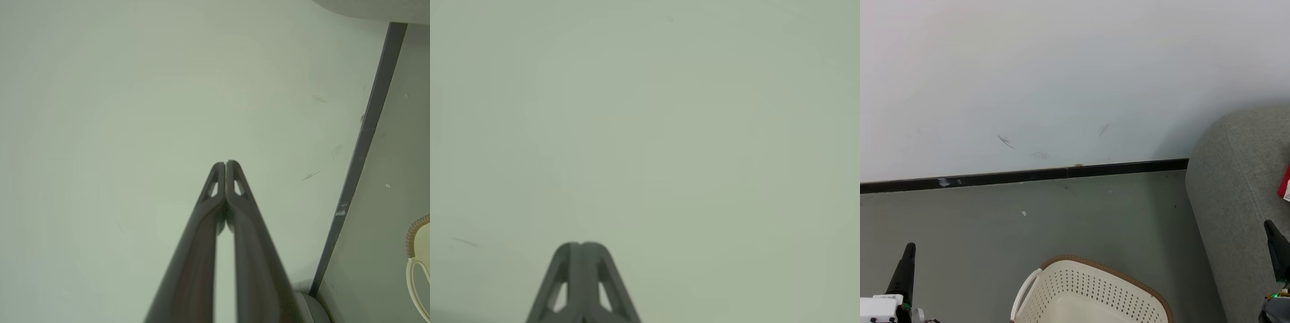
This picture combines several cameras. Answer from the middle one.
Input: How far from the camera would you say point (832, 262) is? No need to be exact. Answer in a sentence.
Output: Point (832, 262) has a depth from the camera of 638 mm.
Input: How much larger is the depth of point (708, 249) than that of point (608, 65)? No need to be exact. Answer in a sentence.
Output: The distance from the camera to point (708, 249) exceeds that to point (608, 65) by 122 mm.
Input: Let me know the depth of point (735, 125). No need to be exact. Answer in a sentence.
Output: From the lens, point (735, 125) is about 553 mm away.
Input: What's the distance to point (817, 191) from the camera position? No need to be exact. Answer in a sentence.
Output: The distance from the camera to point (817, 191) is 589 mm.
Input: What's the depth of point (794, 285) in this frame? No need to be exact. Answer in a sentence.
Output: From the lens, point (794, 285) is about 662 mm away.
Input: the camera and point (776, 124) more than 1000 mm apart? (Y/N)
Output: N
